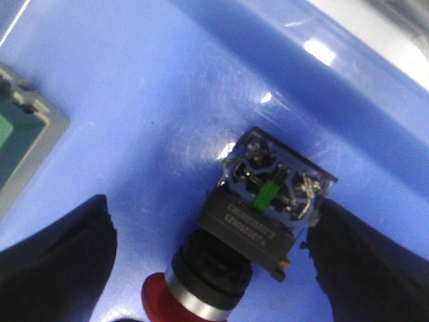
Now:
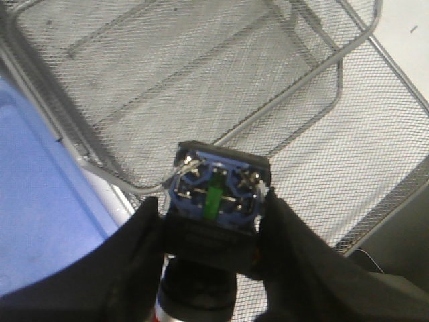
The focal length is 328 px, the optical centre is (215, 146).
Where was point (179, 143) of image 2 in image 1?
moved
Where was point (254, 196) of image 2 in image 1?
moved
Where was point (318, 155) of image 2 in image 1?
out of view
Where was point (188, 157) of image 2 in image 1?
moved
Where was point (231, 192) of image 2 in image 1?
moved
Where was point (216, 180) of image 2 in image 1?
moved
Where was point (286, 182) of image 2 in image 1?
out of view
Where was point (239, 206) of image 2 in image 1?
moved
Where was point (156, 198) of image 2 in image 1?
on the gripper
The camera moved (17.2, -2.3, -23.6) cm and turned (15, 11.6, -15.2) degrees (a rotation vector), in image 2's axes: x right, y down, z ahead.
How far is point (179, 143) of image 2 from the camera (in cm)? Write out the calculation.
In image 1: it moved, so can't triangulate
Depth ≈ 12.0 cm
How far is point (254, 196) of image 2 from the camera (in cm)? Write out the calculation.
In image 1: it moved, so can't triangulate
Depth ≈ 11.4 cm
